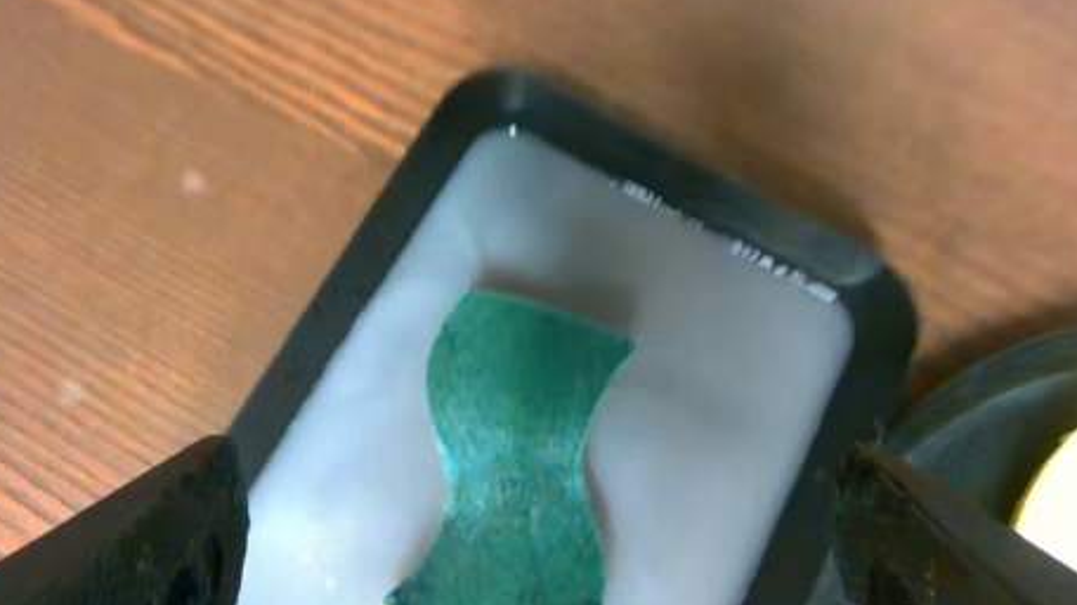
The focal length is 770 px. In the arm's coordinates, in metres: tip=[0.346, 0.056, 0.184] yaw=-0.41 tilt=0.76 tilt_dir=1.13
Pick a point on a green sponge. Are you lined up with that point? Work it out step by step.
Green sponge: at (511, 575)
Spot straight below the gripper: (521, 460)
Gap right in the image ≈ -0.003 m
Gap up in the image ≈ -0.035 m
Image right, in the arm's axes = (cos(yaw), sin(yaw)) = (cos(-0.41), sin(-0.41)) = (0.917, -0.399)
Image up, in the arm's axes = (-sin(yaw), cos(yaw)) = (0.399, 0.917)
Move = gap right * image right + gap up * image up = -0.003 * (0.917, -0.399) + (-0.035) * (0.399, 0.917) = (-0.017, -0.031) m
Goal = tip + move = (0.346, 0.056) + (-0.017, -0.031) = (0.329, 0.025) m
Length of the move = sqrt((-0.017)^2 + (-0.031)^2) = 0.035 m
Lined up (within 0.02 m)? 0.035 >= 0.02, so no
